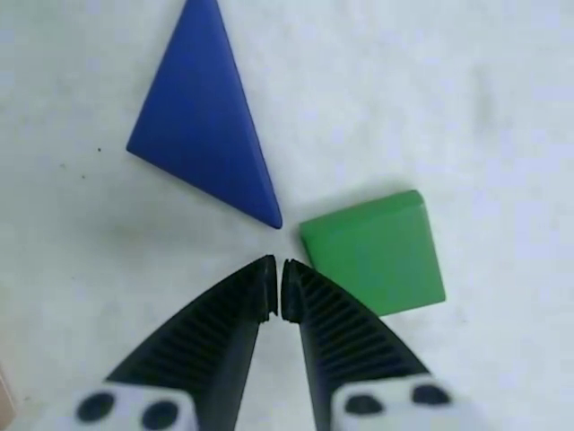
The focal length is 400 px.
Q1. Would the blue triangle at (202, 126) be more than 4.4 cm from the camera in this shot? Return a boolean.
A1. True

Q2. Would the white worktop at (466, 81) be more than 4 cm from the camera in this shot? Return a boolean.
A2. True

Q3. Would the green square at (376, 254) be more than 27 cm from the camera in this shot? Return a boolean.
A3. False

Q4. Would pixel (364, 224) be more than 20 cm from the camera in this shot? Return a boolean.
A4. False

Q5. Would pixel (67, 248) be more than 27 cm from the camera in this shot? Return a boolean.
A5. False

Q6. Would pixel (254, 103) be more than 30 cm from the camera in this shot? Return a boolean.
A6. False

